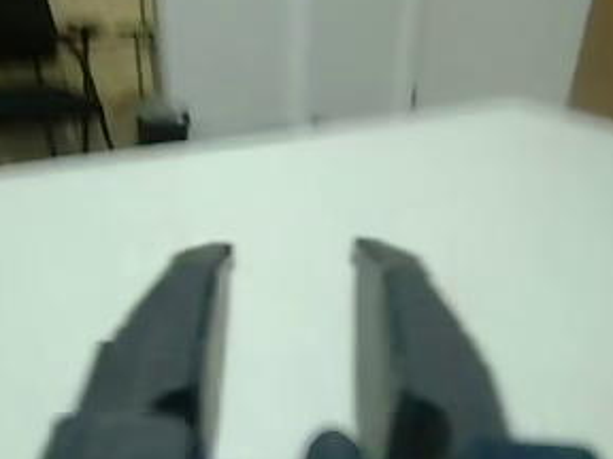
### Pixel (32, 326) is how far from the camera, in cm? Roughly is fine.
43 cm

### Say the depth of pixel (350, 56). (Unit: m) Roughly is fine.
2.60 m

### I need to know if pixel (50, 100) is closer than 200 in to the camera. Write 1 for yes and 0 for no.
1

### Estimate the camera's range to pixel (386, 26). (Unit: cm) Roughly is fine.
261 cm

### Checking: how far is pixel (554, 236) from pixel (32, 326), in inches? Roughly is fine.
20 in

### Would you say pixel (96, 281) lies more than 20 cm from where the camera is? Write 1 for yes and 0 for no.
1

